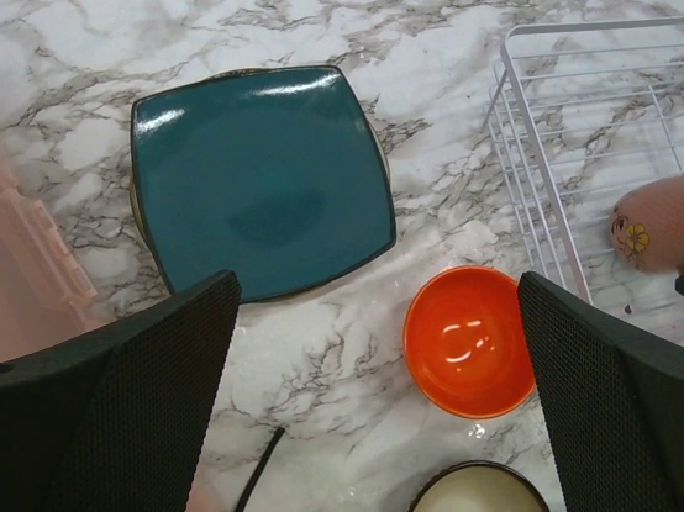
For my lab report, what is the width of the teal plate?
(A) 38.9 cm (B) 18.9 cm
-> B
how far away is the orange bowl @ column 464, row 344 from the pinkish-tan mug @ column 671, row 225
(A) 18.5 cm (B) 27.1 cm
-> A
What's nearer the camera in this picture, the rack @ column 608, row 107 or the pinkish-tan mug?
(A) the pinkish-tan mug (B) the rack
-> A
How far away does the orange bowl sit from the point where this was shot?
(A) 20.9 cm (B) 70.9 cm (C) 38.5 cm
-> C
